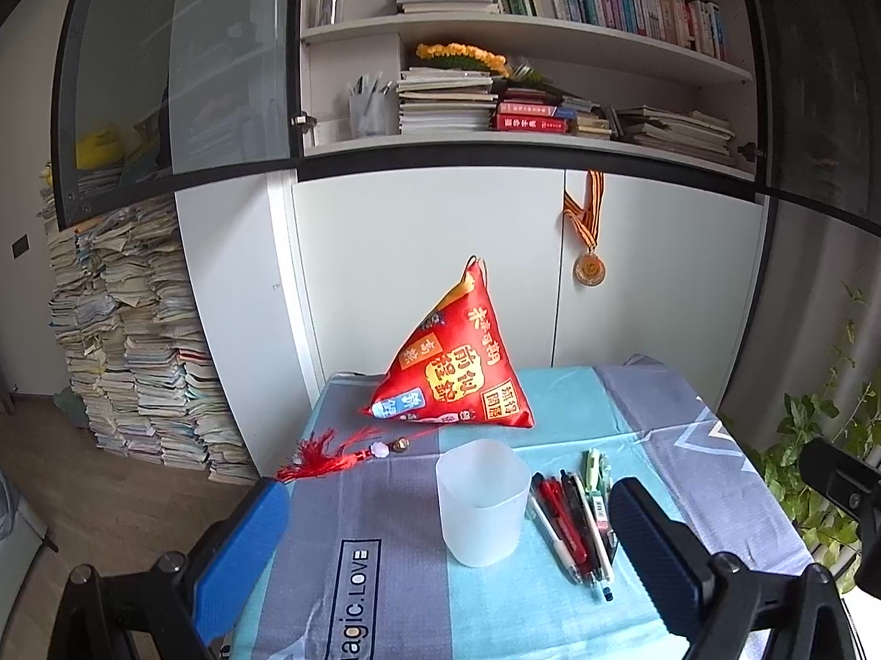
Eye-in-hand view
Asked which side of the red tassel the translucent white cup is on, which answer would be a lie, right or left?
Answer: Left.
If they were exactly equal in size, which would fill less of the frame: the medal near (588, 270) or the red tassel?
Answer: The medal.
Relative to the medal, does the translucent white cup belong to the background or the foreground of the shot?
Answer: The foreground.
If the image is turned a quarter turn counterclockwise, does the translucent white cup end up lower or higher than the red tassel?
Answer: Higher.
